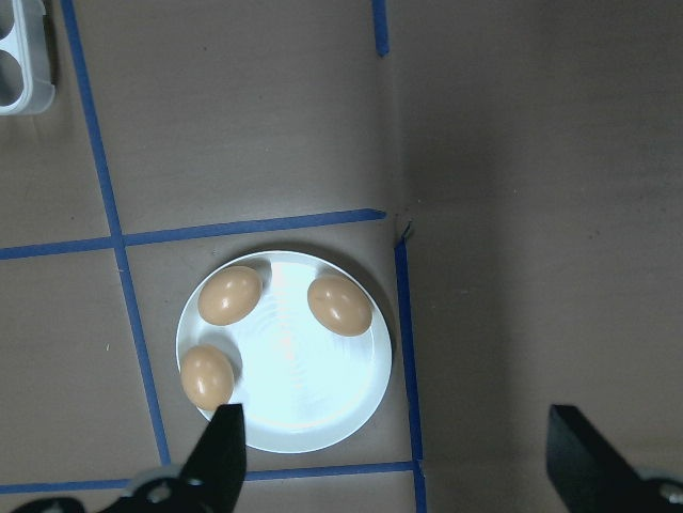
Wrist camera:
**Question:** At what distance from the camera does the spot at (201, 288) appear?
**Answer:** approximately 40.8 cm

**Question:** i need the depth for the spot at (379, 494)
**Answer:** approximately 46.0 cm

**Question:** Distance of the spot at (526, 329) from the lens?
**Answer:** approximately 41.4 cm

